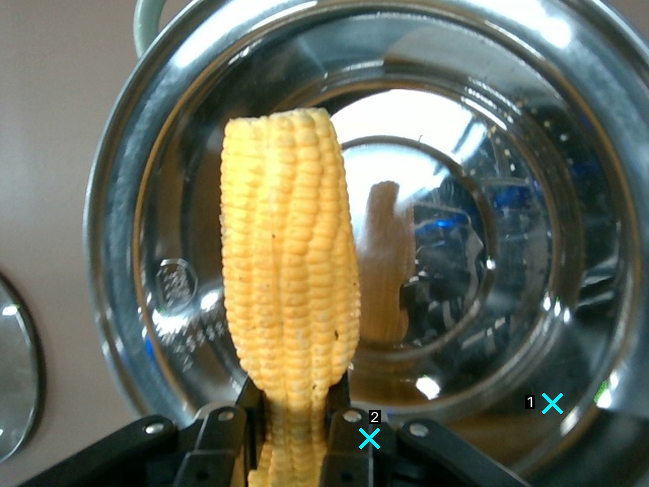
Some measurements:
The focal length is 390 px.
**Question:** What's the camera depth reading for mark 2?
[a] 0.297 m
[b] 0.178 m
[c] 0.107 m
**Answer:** [c]

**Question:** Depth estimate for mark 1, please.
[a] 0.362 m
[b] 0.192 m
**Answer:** [b]

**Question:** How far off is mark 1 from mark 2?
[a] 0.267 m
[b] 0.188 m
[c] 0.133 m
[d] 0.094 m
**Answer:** [c]

